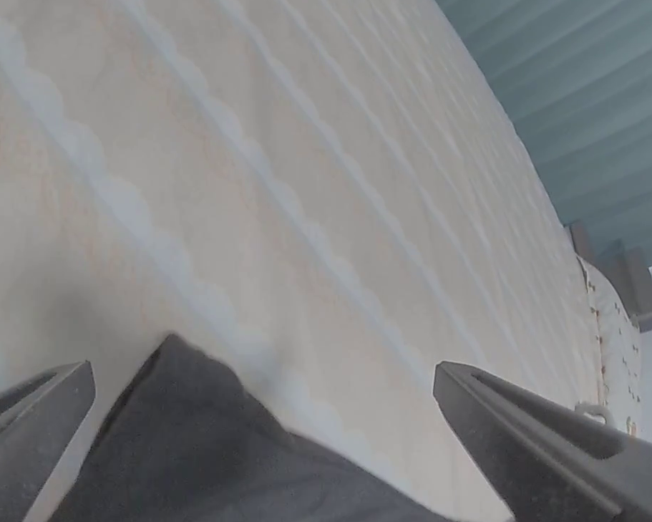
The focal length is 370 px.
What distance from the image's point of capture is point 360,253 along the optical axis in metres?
0.246

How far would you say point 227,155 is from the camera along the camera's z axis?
0.180 m

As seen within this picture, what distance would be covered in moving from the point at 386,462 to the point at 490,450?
0.159 meters

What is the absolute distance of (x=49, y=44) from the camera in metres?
0.114

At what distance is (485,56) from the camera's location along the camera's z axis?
1.160 metres

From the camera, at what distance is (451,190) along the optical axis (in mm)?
412

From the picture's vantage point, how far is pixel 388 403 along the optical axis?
232 mm

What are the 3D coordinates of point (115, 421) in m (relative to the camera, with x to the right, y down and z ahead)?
(-0.068, 0.057, 0.110)

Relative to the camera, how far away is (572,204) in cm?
145.0

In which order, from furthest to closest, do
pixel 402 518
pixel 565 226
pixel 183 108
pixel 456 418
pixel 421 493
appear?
pixel 565 226 > pixel 421 493 > pixel 402 518 > pixel 183 108 > pixel 456 418

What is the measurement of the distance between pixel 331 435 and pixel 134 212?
0.477 ft

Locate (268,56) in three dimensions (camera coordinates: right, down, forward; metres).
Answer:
(-0.036, -0.138, 0.226)

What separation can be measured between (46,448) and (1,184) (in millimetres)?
90

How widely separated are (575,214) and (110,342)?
1792 mm

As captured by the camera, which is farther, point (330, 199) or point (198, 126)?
point (330, 199)

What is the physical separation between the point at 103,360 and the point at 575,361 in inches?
35.83

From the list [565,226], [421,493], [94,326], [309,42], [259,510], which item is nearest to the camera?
[94,326]

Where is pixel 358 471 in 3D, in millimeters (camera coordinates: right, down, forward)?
(20, 112, 191)

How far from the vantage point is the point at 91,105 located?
127 millimetres

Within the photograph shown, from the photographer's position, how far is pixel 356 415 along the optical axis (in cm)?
20.7

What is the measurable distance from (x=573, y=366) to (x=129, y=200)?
88.0 centimetres

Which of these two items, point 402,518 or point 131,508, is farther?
point 402,518
